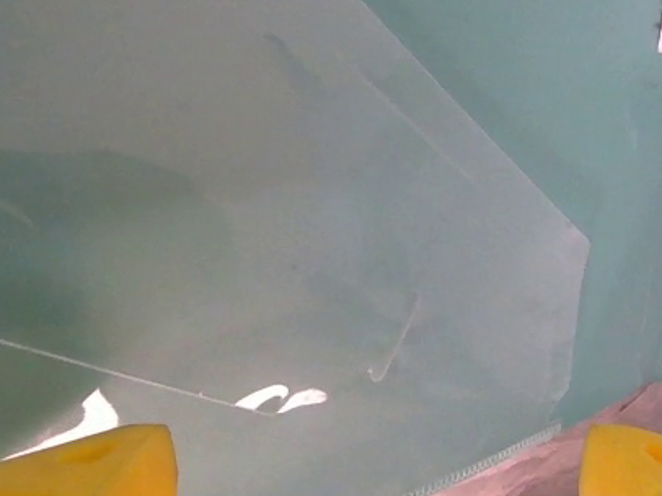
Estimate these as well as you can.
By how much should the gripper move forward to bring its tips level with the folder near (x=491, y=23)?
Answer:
Close to 0.076 m.
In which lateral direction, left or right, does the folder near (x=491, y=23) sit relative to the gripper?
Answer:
Pretty sure it's right.
